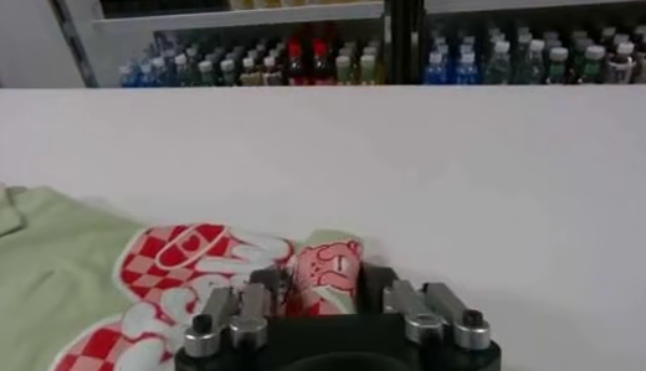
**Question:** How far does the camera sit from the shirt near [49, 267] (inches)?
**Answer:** 10 in.

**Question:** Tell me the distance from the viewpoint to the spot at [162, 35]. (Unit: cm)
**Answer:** 151 cm.

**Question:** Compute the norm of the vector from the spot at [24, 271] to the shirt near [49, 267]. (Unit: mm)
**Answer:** 17 mm.

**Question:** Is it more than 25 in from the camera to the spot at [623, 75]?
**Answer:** Yes.

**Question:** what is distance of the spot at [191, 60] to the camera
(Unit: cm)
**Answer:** 131 cm.

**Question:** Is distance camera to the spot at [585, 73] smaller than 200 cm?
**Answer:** Yes.

